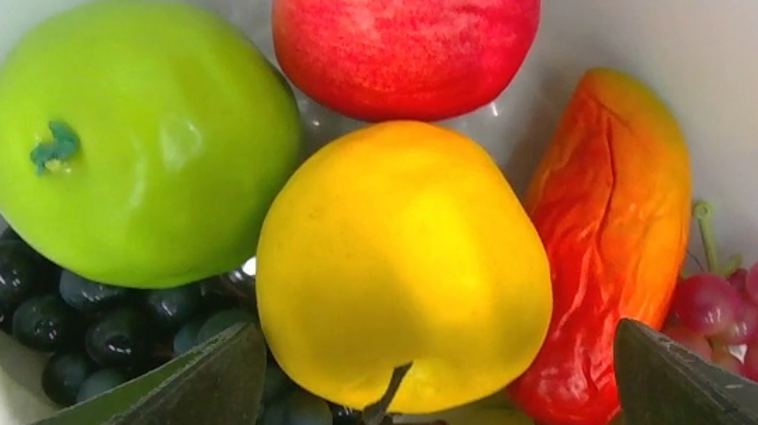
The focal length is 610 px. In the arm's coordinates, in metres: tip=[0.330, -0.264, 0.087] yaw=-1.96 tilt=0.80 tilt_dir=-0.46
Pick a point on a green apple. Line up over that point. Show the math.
Green apple: pixel (135, 133)
Spot straight below the gripper: (437, 336)
Gap right in the picture ≈ -0.068 m
Gap up in the picture ≈ 0.049 m
Picture right, in the arm's axes = (cos(yaw), sin(yaw)) = (cos(-1.96), sin(-1.96)) = (-0.379, -0.925)
Picture up, in the arm's axes = (-sin(yaw), cos(yaw)) = (0.925, -0.379)
Move = gap right × picture right + gap up × picture up = -0.068 × (-0.379, -0.925) + 0.049 × (0.925, -0.379) = (0.071, 0.044) m
New position = tip + move = (0.330, -0.264) + (0.071, 0.044) = (0.401, -0.220) m
Length of the move = √(0.071² + 0.044²) = 0.084 m
Lined up before the move (within 0.02 m)? 0.084 ≥ 0.02, so no
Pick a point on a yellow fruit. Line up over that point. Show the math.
Yellow fruit: pixel (400, 246)
Spot straight below the gripper: (437, 336)
Gap right in the picture ≈ -0.009 m
Gap up in the picture ≈ 0.024 m
Picture right, in the arm's axes = (cos(yaw), sin(yaw)) = (cos(-1.96), sin(-1.96)) = (-0.379, -0.925)
Picture up, in the arm's axes = (-sin(yaw), cos(yaw)) = (0.925, -0.379)
Move = gap right × picture right + gap up × picture up = -0.009 × (-0.379, -0.925) + 0.024 × (0.925, -0.379) = (0.026, -0.001) m
New position = tip + move = (0.330, -0.264) + (0.026, -0.001) = (0.356, -0.265) m
Length of the move = √(0.026² + (-0.001)²) = 0.026 m
Lined up before the move (within 0.02 m)? 0.026 ≥ 0.02, so no
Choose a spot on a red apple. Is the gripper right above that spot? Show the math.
Red apple: pixel (407, 7)
Spot straight below the gripper: (437, 336)
Gap right in the picture ≈ -0.006 m
Gap up in the picture ≈ 0.078 m
Picture right, in the arm's axes = (cos(yaw), sin(yaw)) = (cos(-1.96), sin(-1.96)) = (-0.379, -0.925)
Picture up, in the arm's axes = (-sin(yaw), cos(yaw)) = (0.925, -0.379)
Move = gap right × picture right + gap up × picture up = -0.006 × (-0.379, -0.925) + 0.078 × (0.925, -0.379) = (0.074, -0.024) m
New position = tip + move = (0.330, -0.264) + (0.074, -0.024) = (0.404, -0.288) m
Length of the move = √(0.074² + (-0.024)²) = 0.078 m
Lined up (within 0.02 m)? 0.078 ≥ 0.02, so no
